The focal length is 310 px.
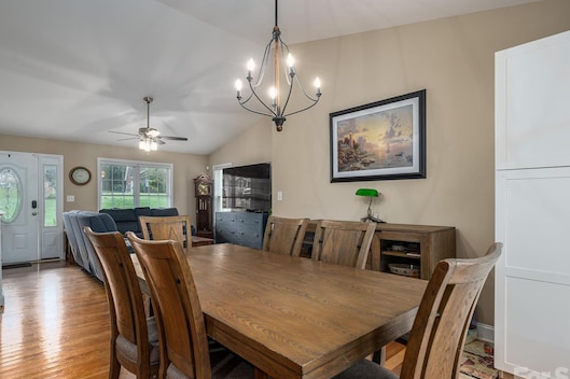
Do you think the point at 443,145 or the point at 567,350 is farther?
the point at 443,145

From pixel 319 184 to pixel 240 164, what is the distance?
3.20 m

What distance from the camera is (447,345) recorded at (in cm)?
92

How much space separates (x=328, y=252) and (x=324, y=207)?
1722mm

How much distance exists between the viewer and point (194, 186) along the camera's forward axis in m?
7.59

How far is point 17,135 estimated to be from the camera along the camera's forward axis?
18.0 feet

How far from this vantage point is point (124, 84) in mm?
4252

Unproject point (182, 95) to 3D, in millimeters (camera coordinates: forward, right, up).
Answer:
(4799, -1587, 1448)

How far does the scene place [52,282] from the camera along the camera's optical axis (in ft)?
13.5

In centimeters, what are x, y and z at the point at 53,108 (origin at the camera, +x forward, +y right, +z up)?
(470, -354, 123)

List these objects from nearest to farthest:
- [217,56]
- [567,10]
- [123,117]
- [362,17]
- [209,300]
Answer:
1. [209,300]
2. [567,10]
3. [362,17]
4. [217,56]
5. [123,117]

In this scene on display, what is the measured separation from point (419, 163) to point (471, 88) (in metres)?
0.73

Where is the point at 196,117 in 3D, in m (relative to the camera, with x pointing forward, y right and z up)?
(5.73, -1.64, 1.31)

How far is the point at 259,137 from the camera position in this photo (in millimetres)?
6305

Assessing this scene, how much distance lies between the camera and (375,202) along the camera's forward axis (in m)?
3.33

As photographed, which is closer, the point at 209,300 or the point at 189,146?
the point at 209,300

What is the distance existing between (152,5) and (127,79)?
146 centimetres

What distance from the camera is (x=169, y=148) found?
7.02m

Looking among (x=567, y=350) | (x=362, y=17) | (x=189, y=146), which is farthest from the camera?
(x=189, y=146)

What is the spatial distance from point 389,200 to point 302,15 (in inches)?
79.1

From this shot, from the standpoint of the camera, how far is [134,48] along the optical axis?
3577mm

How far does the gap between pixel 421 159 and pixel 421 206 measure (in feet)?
1.45

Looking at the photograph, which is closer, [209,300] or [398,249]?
[209,300]
